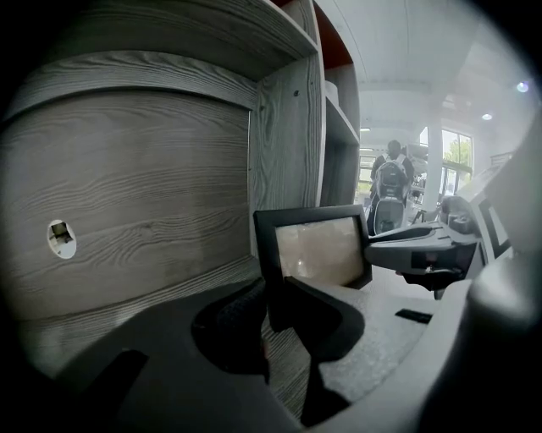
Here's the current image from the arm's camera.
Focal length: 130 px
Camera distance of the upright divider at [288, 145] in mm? 151 millimeters
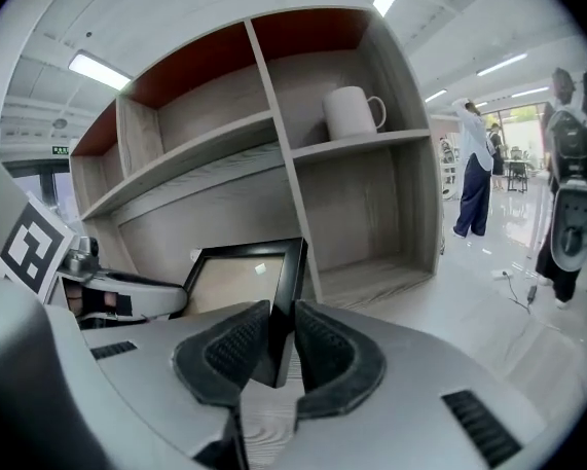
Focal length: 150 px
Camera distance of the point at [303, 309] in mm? 103 millimeters
